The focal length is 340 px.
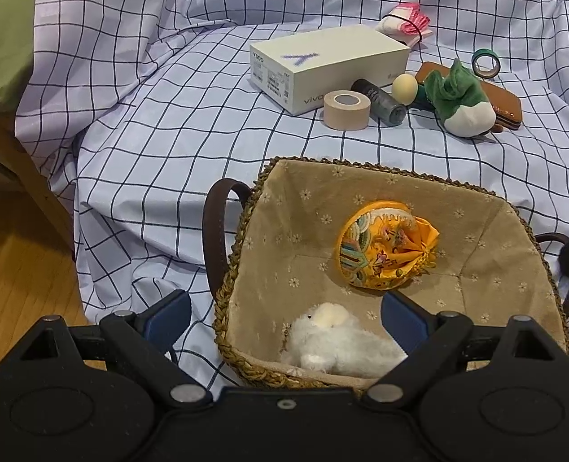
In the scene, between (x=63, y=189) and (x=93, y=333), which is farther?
(x=63, y=189)

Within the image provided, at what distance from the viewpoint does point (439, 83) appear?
0.931 ft

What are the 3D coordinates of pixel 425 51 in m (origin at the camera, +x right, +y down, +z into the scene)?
(0.236, -0.297, 0.461)

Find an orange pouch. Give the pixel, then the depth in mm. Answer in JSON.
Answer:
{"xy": [388, 252], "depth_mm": 256}

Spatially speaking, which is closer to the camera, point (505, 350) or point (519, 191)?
point (505, 350)

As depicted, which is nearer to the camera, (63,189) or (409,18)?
(63,189)

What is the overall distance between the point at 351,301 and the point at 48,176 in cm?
40.4

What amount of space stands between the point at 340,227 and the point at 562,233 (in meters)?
0.246

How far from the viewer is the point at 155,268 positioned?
1.011 ft

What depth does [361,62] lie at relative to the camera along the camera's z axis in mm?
338

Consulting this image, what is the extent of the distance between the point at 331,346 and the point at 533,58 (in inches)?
23.01

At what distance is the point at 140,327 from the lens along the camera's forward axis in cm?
9.9

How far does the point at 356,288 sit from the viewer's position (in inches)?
11.35

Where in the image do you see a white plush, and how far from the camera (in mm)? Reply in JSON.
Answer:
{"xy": [339, 342], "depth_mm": 212}

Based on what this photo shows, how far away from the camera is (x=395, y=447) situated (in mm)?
46

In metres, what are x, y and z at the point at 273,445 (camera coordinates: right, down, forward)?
(-0.002, 0.037, 0.048)

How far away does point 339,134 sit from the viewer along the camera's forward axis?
1.050 feet

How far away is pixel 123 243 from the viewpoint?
333 millimetres

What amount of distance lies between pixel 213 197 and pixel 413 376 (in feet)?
0.499
